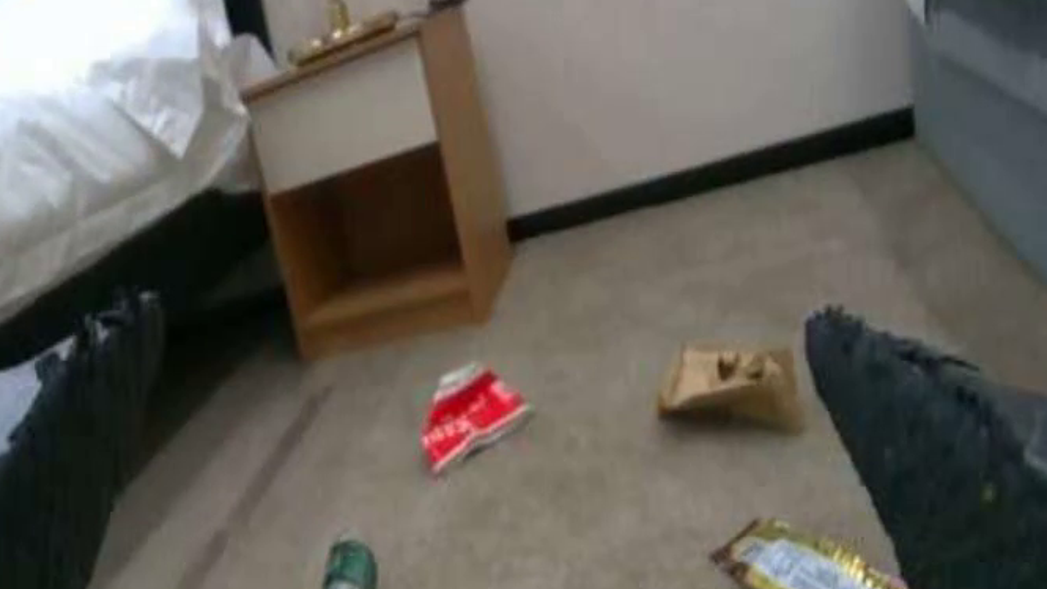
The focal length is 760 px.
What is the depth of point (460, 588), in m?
0.850
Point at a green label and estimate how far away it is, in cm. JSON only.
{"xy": [351, 564], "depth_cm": 83.9}
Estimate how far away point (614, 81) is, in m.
1.663
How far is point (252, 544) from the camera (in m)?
1.081
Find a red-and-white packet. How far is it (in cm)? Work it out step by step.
Position in the image: (477, 407)
Endpoints: (422, 436), (509, 386)
Span in pixels = √((509 - 422)² + (436 - 386)²) = 100 px
Real span ≈ 14.4 cm
Depth = focal length × real span / span in pixels = 760 × 14.4 / 100 = 109.4 cm
